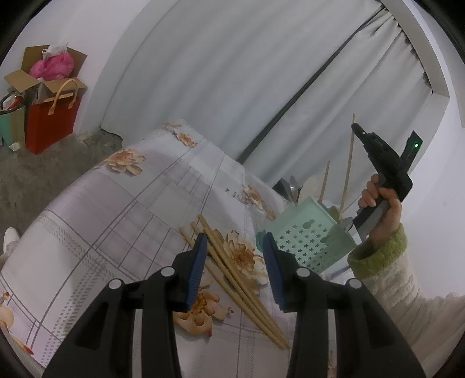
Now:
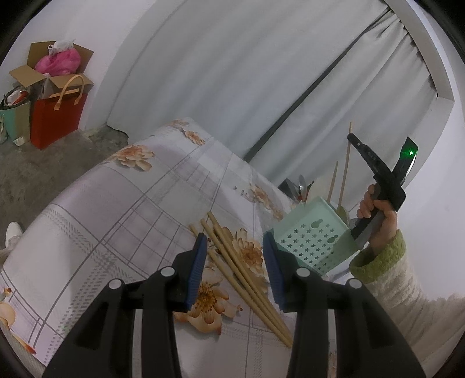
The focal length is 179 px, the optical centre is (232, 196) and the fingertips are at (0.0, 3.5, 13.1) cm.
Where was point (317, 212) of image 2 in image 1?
[309, 213]
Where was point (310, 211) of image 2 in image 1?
[302, 212]
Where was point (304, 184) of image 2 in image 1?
[296, 185]
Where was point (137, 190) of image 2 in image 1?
[128, 194]
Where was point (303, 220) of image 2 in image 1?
[294, 221]
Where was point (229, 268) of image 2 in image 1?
[219, 270]
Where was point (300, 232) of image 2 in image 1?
[291, 233]
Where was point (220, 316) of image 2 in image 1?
[211, 318]
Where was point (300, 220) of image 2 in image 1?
[291, 221]
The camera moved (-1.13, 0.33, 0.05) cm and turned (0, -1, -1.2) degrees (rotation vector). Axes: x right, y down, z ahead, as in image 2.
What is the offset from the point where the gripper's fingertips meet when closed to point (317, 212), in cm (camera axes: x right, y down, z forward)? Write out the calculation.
In image 1: (309, 213)
Lens distortion: small
With the camera's turn undone = (309, 213) rotated by (0, 1, 1.2) degrees = (312, 215)
Shift in x = 312 - 317 = -5 px, too small to triangulate
Estimated depth ≈ 29.2 cm
Right of the camera ≈ 15.1 cm
Down from the camera ≈ 2.8 cm
From the fingertips = (right, down, depth) - fingertips = (15.1, 2.8, 29.2) - (0.0, 3.5, 13.1) = (15.1, -0.7, 16.1) cm
Between the fingers? no
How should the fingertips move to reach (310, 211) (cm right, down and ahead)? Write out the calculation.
In image 1: (302, 212)
Lens distortion: small
With the camera's turn undone = (302, 212) rotated by (0, 1, 1.2) degrees = (305, 214)
Shift in x = 305 - 310 = -5 px, too small to triangulate
Estimated depth ≈ 29.4 cm
Right of the camera ≈ 13.8 cm
Down from the camera ≈ 2.6 cm
From the fingertips = (right, down, depth) - fingertips = (13.8, 2.6, 29.4) - (0.0, 3.5, 13.1) = (13.8, -0.9, 16.3) cm
Between the fingers? no
